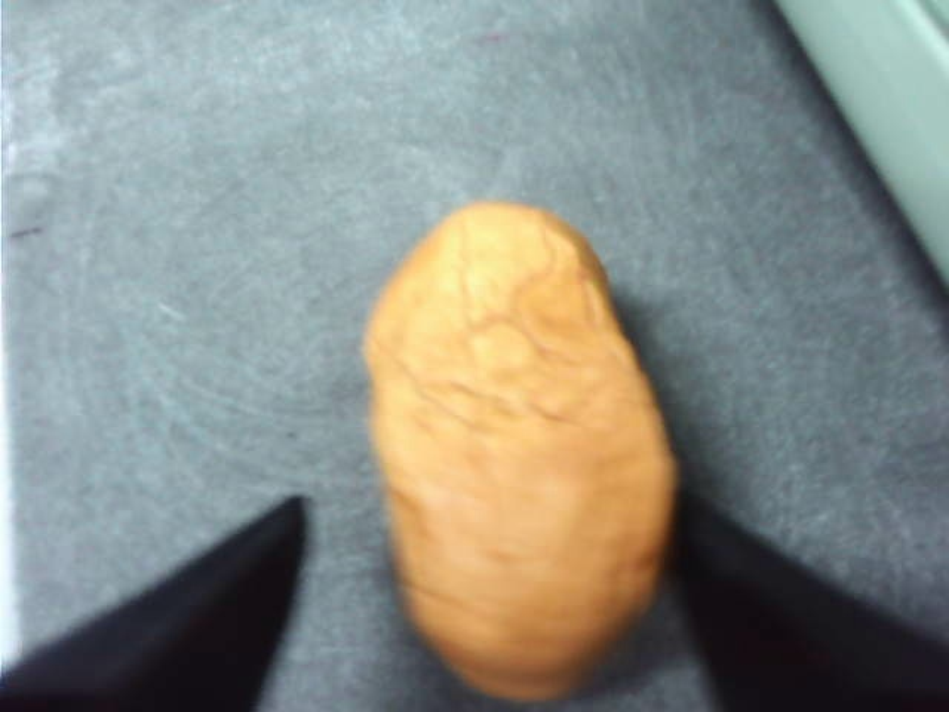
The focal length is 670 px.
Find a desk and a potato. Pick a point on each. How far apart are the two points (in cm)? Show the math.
Desk: pixel (180, 223), depth ≈ 18.5 cm
Potato: pixel (512, 447), depth ≈ 10.6 cm
Offset in the image plane ≈ 10.2 cm
Depth offset = 18.5 - 10.6 = 7.9 cm
Straight-line distance = sqrt(offset in the image plane^2 + depth offset^2) = sqrt(10.2^2 + 7.9^2) = 12.9 cm
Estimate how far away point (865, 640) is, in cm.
7.4
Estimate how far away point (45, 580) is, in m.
0.152
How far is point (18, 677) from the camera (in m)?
0.069
